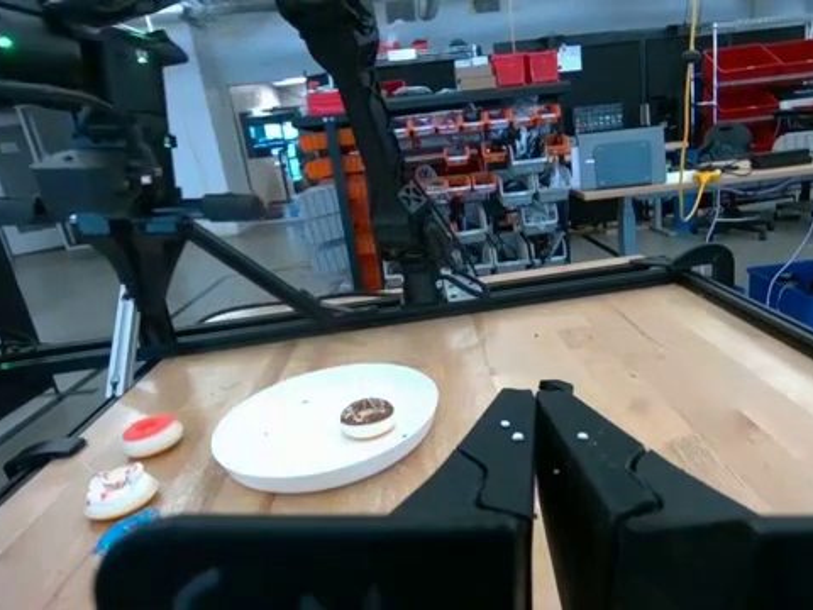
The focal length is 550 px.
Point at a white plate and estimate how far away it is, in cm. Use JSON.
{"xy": [285, 451], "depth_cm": 46.0}
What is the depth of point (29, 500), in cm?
44.1
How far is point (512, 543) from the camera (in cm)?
3.5
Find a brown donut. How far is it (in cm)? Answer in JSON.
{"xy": [371, 409], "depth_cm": 48.1}
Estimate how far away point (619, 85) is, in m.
3.493
